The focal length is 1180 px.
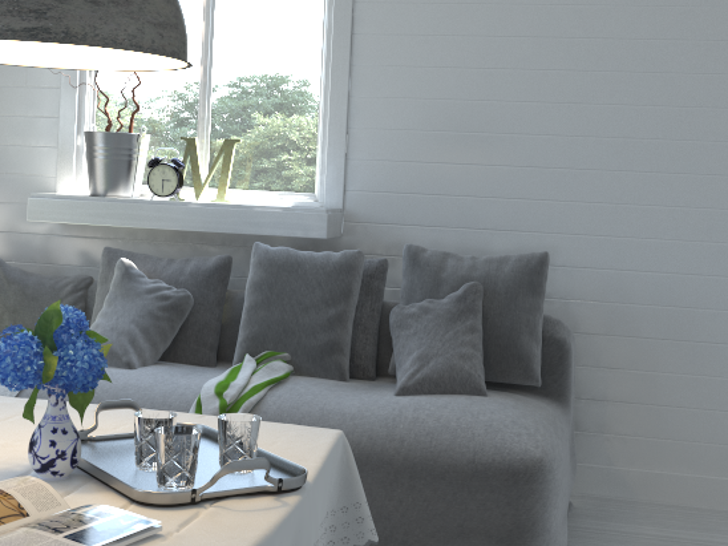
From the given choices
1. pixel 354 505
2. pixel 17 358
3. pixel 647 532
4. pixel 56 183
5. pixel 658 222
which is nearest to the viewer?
pixel 17 358

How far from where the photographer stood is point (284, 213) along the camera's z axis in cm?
533

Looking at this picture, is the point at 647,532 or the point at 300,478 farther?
the point at 647,532

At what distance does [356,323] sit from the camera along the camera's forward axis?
16.6ft

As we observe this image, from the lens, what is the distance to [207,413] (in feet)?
14.2

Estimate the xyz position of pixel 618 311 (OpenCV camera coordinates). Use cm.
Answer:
(114, 17, 532)

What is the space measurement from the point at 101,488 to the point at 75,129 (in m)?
3.70

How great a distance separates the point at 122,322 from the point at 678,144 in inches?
100

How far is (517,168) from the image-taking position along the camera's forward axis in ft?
17.6

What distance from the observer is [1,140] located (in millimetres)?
5932

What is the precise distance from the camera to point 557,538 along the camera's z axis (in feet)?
13.9

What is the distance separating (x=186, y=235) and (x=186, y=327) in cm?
71

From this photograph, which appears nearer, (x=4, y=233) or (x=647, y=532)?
(x=647, y=532)

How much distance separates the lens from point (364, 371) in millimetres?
5022

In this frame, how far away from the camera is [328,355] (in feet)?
16.0

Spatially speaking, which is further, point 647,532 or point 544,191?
point 544,191

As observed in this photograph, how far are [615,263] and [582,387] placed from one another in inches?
22.8

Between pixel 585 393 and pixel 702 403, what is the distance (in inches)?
20.0

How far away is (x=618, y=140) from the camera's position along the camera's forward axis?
17.3 ft

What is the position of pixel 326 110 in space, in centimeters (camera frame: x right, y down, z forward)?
(-18, -77, 557)

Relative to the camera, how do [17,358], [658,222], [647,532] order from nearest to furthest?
[17,358] < [647,532] < [658,222]

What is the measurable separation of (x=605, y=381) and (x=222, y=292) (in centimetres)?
177

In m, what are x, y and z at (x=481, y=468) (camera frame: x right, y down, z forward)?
(0.40, 0.67, 4.10)
